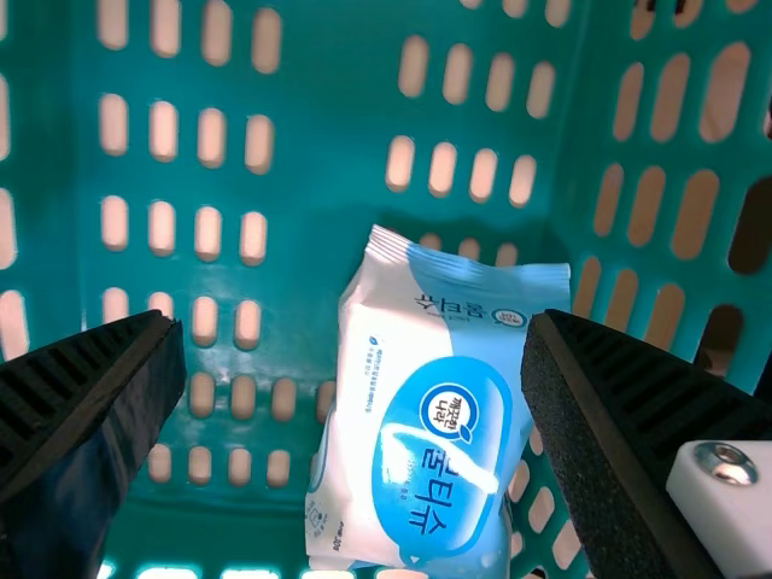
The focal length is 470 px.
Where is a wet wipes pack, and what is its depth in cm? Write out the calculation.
Pixel: (427, 428)
Edges: (336, 395), (527, 434)
Size in pixels = √((527 - 336)² + (434 - 395)²) = 195 px
Physical size ≈ 6.8 cm
Depth = focal length × physical size / size in pixels = 470 × 6.8 / 195 = 16.4 cm
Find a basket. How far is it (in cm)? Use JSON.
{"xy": [205, 153], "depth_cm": 17.4}
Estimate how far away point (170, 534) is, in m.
0.21
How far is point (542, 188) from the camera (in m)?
0.20
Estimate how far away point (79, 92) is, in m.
0.16
